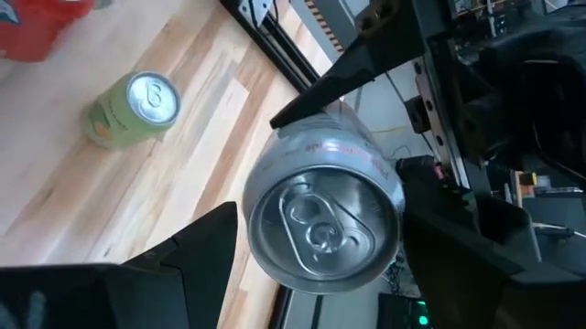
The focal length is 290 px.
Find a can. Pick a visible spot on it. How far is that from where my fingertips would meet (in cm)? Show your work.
Where the fingertips would meet: pixel (324, 216), depth ≈ 10.9 cm
Can: pixel (133, 112), depth ≈ 28.1 cm
Ahead = object depth − fingertip depth = 28.1 − 10.9 = 17.2 cm
Right of the fingertips ≈ -16.7 cm
Down from the fingertips ≈ -7.0 cm
Total distance = √(ahead² + right² + down²) = √(17.2² + (-16.7)² + (-7.0)²) = 25.0 cm
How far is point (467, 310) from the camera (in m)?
0.074
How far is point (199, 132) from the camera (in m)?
0.468
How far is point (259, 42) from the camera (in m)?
0.595
